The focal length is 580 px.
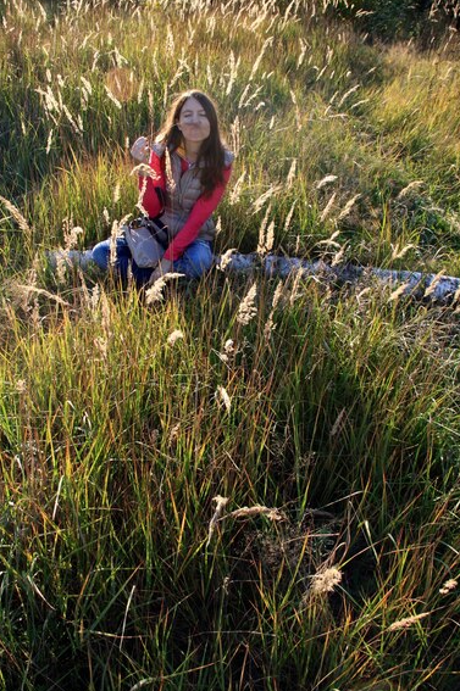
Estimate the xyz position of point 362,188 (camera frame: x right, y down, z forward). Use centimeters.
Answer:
(92, -109, 398)

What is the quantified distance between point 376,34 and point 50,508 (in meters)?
8.36

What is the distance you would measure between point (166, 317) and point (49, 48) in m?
3.82

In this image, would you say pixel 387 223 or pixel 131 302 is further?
pixel 387 223

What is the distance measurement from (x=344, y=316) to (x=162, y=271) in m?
0.82

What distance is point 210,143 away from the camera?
2853 millimetres

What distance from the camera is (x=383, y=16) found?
8020 mm

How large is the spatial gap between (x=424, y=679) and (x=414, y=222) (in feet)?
9.74

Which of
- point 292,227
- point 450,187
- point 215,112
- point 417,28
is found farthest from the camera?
point 417,28

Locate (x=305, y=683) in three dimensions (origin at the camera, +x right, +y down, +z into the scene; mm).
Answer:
(184, 821, 1422)

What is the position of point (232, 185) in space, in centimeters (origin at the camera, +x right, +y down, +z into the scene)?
(1, -97, 351)

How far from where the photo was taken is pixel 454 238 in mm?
3890

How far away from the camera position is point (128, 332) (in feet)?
6.93

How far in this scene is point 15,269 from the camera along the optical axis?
2807 mm

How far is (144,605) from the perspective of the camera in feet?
4.88

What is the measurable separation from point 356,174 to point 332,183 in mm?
323

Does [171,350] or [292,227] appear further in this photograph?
[292,227]

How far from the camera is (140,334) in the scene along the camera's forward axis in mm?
2094

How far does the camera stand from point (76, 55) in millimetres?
4637

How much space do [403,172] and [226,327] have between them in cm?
268

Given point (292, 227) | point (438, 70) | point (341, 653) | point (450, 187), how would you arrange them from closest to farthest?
point (341, 653) < point (292, 227) < point (450, 187) < point (438, 70)

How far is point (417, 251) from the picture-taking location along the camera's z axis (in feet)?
11.0

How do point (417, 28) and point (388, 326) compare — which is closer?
point (388, 326)
